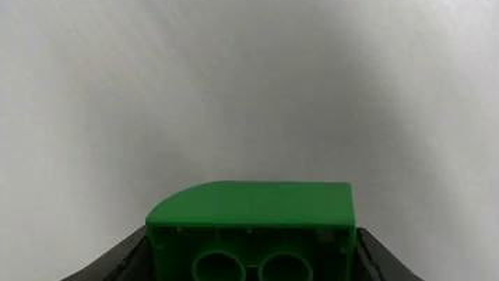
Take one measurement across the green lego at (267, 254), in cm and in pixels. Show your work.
Real size ≈ 4.8 cm
Opposite edges: (154, 254), (352, 254)
Size in the image = 352 - 154 = 198 px
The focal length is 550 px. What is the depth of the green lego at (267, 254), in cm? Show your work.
Depth = focal length × real size / size in the image = 550 × 4.8 / 198 = 13.3 cm
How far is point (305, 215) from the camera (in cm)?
13.4
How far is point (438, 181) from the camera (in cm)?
18.3
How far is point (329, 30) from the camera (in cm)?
16.9
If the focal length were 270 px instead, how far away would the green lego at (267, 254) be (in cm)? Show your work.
Depth = focal length × real size / size in the image = 270 × 4.8 / 198 = 6.5 cm
